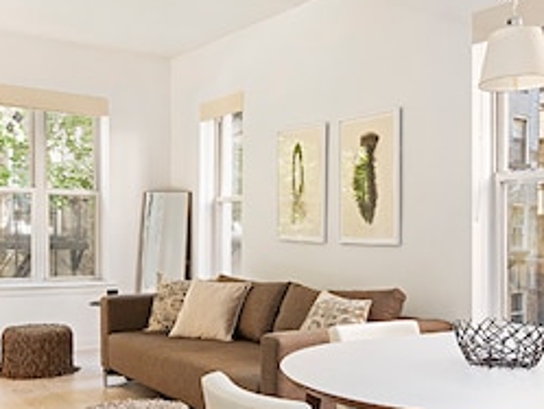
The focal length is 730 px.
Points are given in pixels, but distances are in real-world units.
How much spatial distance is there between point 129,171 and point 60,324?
1.58m

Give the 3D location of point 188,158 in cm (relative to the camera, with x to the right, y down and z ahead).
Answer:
(-72, -40, 665)

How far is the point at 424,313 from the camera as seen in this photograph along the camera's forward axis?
3.87 m

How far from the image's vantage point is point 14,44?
628 centimetres

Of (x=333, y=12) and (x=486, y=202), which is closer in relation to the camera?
(x=486, y=202)

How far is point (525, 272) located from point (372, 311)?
802 mm

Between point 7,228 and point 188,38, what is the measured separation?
2194mm

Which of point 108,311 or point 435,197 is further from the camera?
point 108,311

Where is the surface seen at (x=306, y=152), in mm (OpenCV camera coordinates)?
(247, -345, 4930)

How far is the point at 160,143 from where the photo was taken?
6.88m

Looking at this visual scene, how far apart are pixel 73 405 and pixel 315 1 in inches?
119

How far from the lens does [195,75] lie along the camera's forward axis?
21.5 feet

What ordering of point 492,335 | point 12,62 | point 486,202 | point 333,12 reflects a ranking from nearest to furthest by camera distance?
point 492,335 < point 486,202 < point 333,12 < point 12,62

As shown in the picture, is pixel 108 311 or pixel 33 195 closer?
pixel 108 311

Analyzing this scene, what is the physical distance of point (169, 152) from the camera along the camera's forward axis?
691 cm

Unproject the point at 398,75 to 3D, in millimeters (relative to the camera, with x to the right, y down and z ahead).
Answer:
(731, -727, 4160)

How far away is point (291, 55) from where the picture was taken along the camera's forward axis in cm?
518

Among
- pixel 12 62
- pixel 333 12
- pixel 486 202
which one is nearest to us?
pixel 486 202

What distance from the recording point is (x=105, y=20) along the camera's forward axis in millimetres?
5760

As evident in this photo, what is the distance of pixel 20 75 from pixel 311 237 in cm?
299

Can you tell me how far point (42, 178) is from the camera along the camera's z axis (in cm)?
645

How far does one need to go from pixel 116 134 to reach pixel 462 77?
3.80m

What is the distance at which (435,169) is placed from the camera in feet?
12.7
